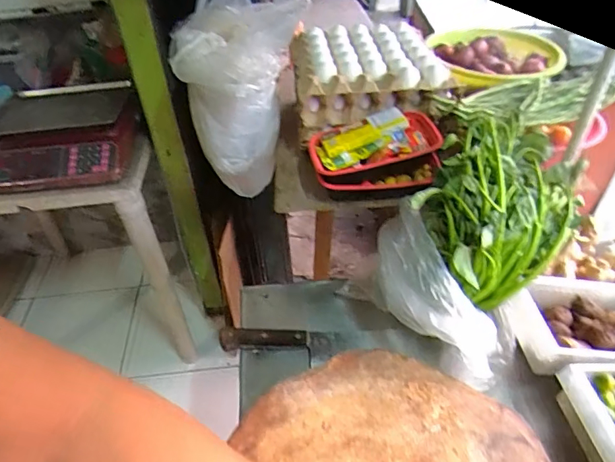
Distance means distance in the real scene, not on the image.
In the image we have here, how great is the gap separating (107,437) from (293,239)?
1.63 m

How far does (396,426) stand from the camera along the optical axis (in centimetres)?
54.1

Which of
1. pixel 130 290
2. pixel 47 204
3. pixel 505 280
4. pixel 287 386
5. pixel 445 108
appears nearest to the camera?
pixel 287 386

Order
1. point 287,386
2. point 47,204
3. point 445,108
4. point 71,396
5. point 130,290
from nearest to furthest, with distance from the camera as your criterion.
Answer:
point 71,396, point 287,386, point 445,108, point 47,204, point 130,290

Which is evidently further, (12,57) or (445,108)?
(12,57)

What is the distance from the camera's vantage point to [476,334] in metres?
0.60

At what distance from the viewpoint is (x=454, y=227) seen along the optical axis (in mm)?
621

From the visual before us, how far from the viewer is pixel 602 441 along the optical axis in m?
0.51

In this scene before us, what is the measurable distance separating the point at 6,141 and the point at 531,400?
1154mm

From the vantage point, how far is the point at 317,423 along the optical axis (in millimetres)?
541

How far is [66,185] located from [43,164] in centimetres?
6.9

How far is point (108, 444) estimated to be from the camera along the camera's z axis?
300 mm

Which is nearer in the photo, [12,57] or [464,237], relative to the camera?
[464,237]

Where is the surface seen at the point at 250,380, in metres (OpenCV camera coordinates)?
(-0.087, 0.228, 0.692)

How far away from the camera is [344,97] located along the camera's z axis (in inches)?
31.66

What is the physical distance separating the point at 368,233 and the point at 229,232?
0.84m

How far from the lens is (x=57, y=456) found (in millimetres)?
287

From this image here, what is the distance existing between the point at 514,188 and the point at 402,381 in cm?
30.2

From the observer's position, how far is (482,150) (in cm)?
63.0

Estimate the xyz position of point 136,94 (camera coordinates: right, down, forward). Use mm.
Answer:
(-403, -323, 1071)

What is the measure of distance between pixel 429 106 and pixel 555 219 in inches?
12.59

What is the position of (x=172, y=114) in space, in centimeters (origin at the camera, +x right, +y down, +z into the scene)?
(-31.1, -26.9, 104.7)

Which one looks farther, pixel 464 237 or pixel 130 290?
pixel 130 290
